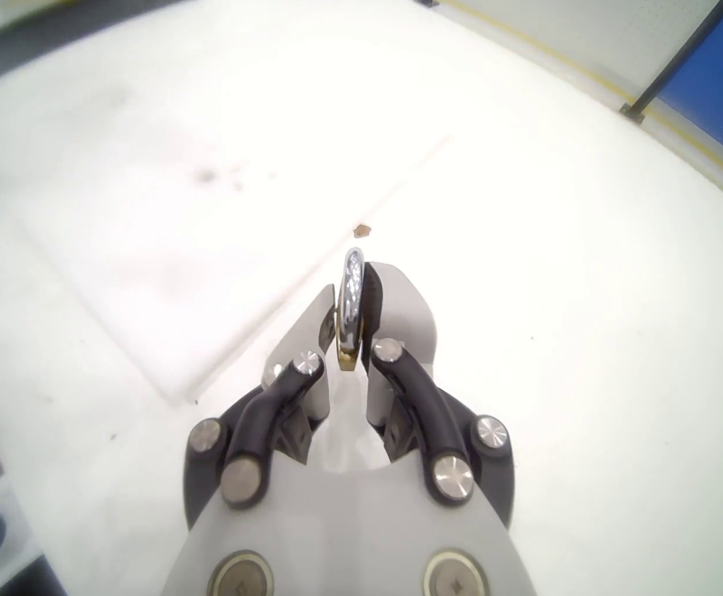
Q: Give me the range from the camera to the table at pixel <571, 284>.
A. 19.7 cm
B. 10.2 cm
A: A
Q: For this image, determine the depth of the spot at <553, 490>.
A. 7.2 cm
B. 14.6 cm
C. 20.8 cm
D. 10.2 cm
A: B
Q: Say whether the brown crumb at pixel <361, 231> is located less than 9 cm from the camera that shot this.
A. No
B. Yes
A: A
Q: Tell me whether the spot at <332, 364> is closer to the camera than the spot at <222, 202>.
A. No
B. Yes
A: B
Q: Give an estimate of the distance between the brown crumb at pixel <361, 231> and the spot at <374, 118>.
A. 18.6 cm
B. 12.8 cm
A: B
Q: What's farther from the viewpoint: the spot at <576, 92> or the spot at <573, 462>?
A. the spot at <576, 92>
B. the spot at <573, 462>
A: A
